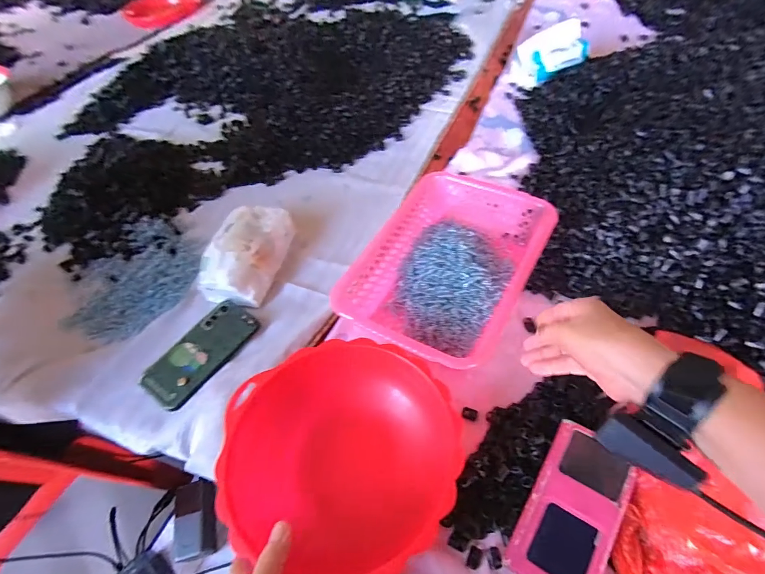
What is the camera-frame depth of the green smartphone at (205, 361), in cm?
51.9
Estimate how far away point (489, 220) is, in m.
0.509
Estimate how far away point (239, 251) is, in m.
0.546
